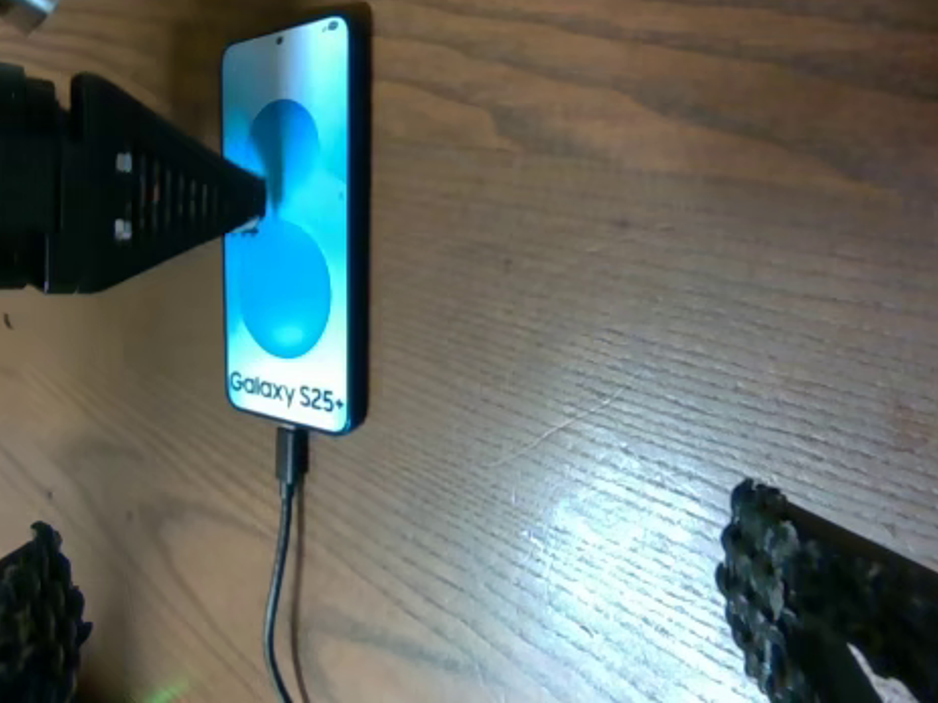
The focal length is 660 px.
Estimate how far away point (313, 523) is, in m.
0.285
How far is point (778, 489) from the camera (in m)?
0.175
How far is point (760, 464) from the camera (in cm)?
17.6
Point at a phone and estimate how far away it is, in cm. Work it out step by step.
Pixel: (294, 71)
Opposite edges: (295, 25), (295, 422)
Size in pixels = 422 − 25 = 397 px
Actual size ≈ 15.6 cm
Depth = focal length × actual size / size in pixels = 660 × 15.6 / 397 = 25.9 cm
